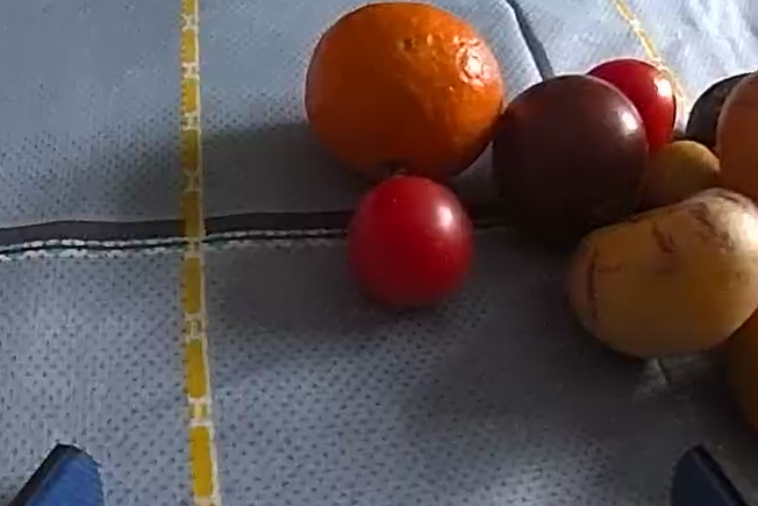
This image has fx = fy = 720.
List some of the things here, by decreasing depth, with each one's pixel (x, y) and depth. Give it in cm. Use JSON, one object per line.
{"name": "red cherry tomato", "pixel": [645, 84], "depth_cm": 18.0}
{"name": "small potato", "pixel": [678, 170], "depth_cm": 17.3}
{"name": "yellow-orange round fruit", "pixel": [390, 87], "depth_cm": 14.7}
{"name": "red cherry tomato", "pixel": [410, 240], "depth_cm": 14.1}

